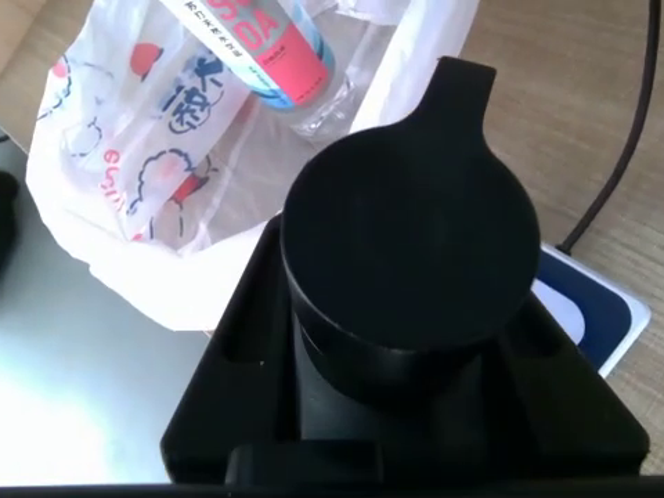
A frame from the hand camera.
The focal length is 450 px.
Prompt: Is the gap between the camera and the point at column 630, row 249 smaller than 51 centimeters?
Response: yes

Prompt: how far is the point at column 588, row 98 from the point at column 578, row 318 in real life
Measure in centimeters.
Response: about 15.3 centimeters

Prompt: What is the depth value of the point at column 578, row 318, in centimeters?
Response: about 18.2 centimeters

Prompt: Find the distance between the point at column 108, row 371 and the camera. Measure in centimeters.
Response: about 129.2 centimeters

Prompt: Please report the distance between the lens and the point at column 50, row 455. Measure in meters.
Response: about 1.344 meters

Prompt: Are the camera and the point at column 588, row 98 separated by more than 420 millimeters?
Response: no

